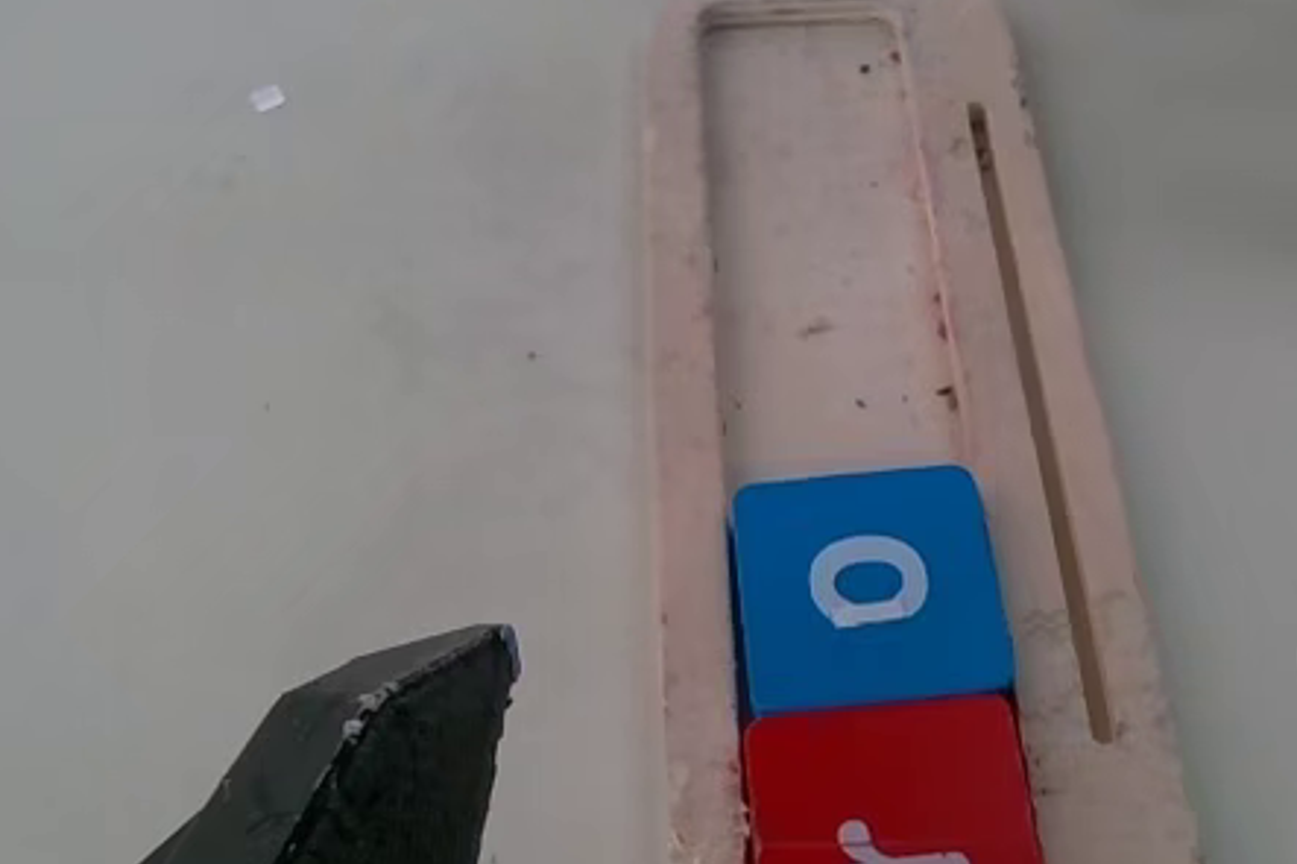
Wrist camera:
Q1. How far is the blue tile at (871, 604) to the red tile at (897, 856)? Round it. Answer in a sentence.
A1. The blue tile at (871, 604) and the red tile at (897, 856) sit about 3 cm from each other.

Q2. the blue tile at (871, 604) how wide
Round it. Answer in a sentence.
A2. The estimated width of the blue tile at (871, 604) is 3 cm.

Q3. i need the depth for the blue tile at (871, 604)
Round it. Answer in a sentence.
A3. Along the camera's viewing axis, the blue tile at (871, 604) is 14 cm out.

